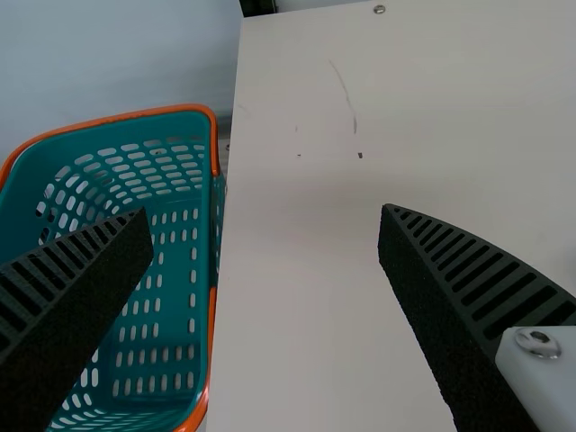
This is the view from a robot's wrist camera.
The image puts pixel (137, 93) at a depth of 618 mm.
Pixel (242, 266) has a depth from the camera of 300 mm.
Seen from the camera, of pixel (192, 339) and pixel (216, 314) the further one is pixel (192, 339).
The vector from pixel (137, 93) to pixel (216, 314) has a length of 490 mm.
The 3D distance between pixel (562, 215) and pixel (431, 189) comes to 102 mm.
